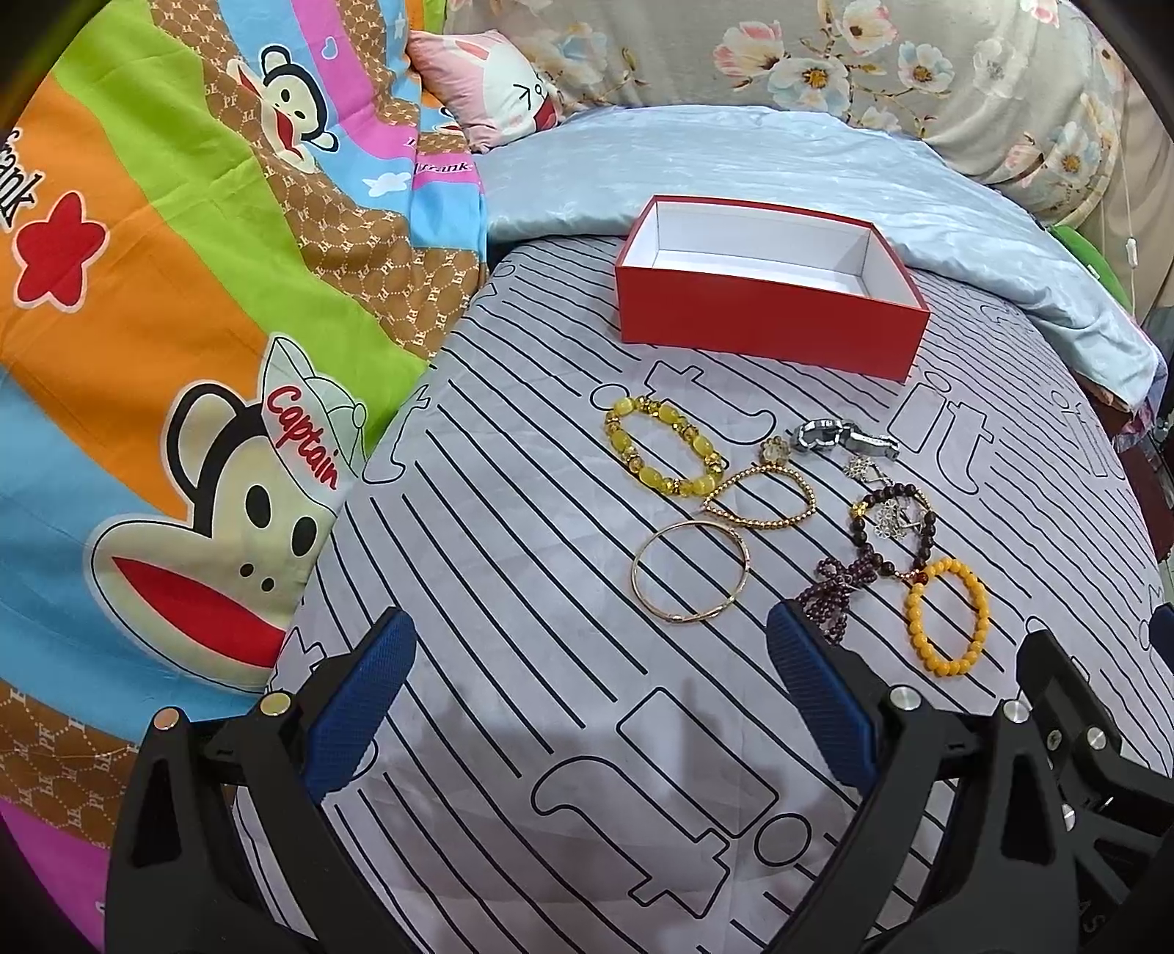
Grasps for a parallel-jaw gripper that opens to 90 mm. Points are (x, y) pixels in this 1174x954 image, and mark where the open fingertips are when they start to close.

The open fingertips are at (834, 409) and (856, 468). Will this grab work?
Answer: Yes

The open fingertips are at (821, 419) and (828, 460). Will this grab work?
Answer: Yes

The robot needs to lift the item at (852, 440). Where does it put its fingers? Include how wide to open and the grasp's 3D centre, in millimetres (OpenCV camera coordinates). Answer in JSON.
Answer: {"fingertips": [[839, 415], [852, 460]], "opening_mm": 38, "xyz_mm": [163, -25, 252]}

